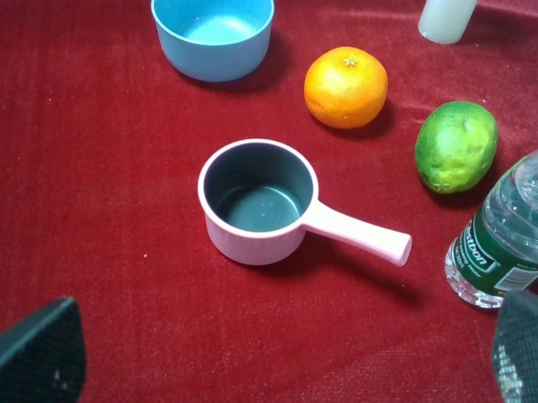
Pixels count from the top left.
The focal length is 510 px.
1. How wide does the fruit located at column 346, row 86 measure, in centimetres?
7.5
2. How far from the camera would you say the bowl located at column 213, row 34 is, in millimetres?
544
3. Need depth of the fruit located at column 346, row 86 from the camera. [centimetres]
44.6
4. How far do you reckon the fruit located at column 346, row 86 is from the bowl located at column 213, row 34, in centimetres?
17.7
